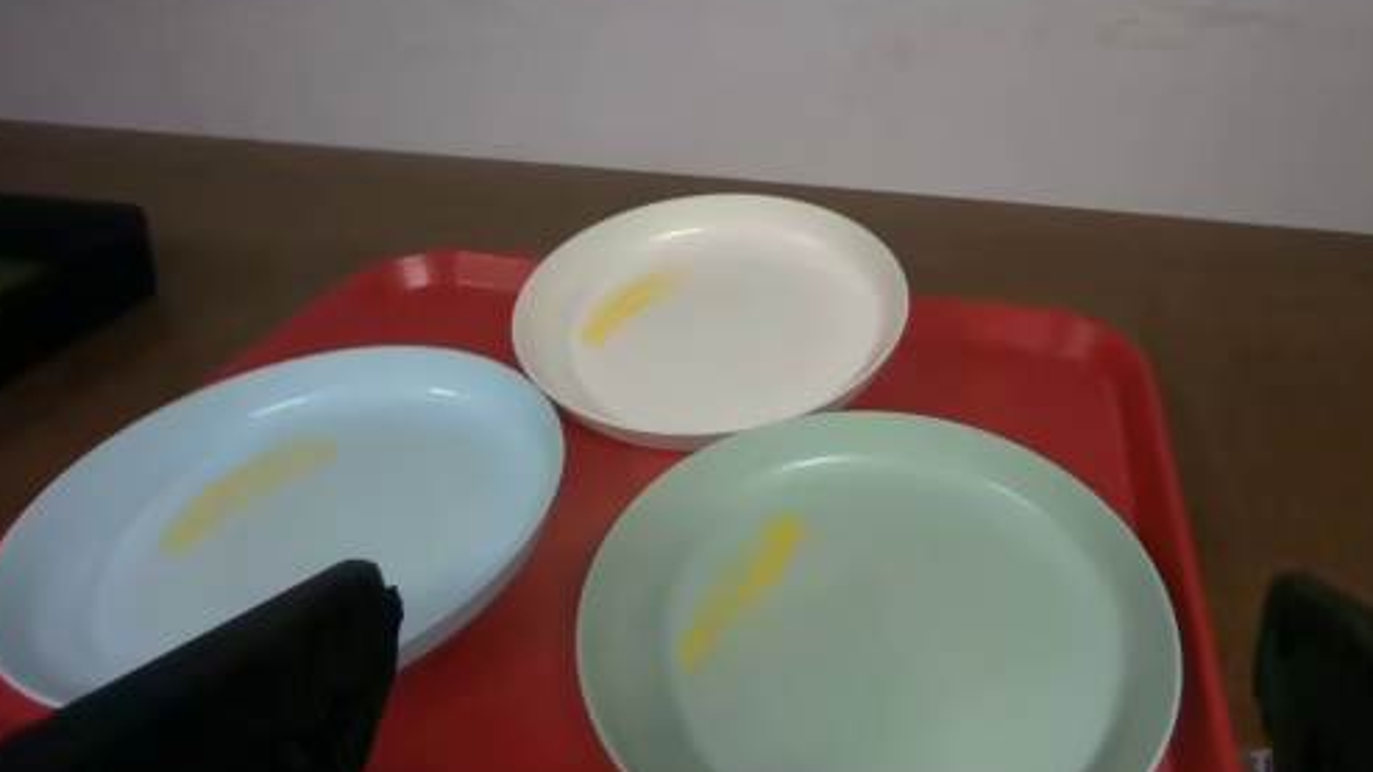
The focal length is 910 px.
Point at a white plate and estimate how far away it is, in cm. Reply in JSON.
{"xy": [711, 313], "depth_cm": 46.0}
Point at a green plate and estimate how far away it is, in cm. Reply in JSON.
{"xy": [884, 603], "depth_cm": 30.9}
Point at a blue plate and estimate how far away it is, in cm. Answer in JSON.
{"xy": [274, 514], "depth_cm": 34.4}
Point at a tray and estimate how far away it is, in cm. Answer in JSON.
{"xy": [1051, 352], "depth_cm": 44.3}
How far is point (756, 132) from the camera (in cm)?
62.8
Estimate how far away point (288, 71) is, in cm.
67.7
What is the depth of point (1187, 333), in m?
0.470
